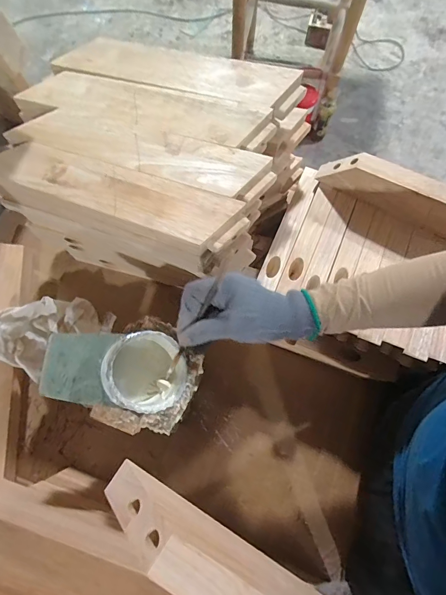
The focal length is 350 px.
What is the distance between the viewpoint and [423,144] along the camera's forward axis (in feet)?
5.103

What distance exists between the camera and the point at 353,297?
1.084 ft

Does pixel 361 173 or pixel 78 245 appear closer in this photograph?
pixel 361 173

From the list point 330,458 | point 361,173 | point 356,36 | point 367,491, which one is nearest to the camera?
point 367,491

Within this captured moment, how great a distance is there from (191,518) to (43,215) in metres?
0.392

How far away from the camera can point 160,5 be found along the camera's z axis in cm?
200.8

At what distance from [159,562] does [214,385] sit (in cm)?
32.0

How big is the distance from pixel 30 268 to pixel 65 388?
1.044 ft

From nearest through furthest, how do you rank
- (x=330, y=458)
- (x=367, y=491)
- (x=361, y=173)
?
1. (x=367, y=491)
2. (x=361, y=173)
3. (x=330, y=458)

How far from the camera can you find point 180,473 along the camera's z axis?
0.513 metres

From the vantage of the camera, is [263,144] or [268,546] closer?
[263,144]

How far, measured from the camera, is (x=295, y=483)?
0.496m

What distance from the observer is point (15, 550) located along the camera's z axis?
33.1 cm

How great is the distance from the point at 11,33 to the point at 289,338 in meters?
0.406

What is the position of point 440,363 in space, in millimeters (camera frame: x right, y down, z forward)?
(268, 82, 430)

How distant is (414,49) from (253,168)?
6.428ft

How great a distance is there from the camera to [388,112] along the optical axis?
1.616 metres

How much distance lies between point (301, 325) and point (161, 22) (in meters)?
2.188

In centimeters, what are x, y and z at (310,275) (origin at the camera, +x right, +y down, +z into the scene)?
(11.8, -2.9, 46.9)

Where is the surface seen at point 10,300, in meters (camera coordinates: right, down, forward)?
(-0.340, 0.004, 0.556)

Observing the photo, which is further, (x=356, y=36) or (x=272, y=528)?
(x=356, y=36)

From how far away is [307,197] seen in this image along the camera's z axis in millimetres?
521

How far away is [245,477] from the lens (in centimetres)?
50.0
